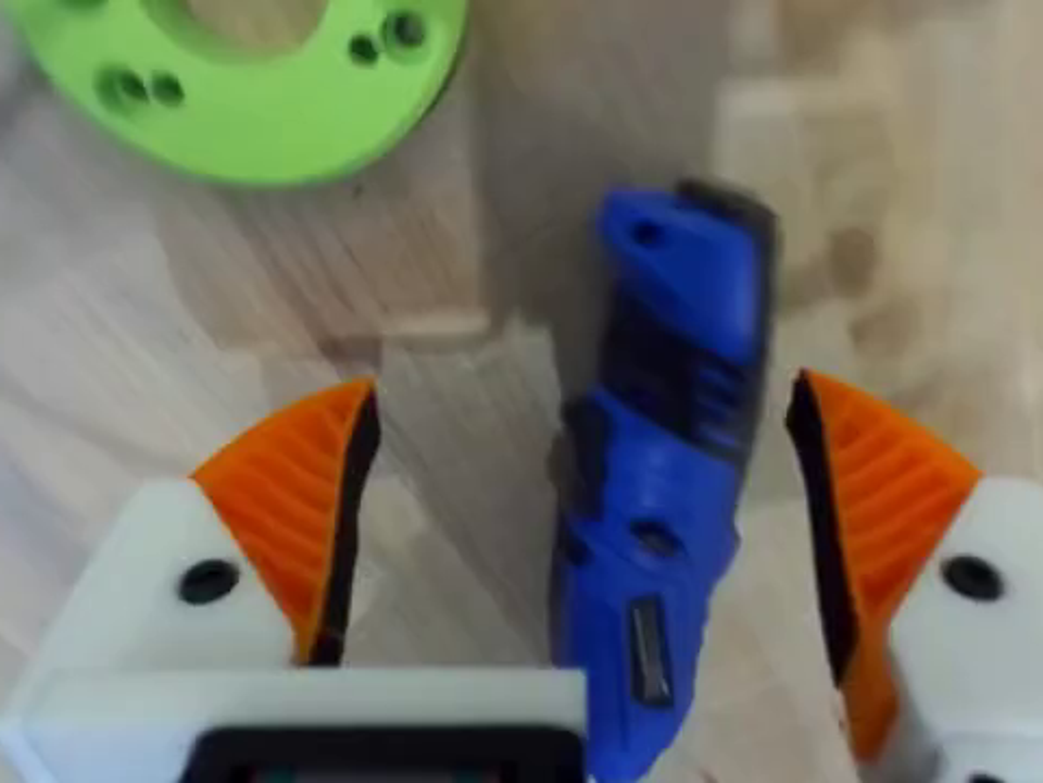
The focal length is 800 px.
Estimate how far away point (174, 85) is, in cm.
16.4
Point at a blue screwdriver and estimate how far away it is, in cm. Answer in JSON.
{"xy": [659, 470], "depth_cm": 20.0}
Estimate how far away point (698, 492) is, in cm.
20.7
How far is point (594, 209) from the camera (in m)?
0.20
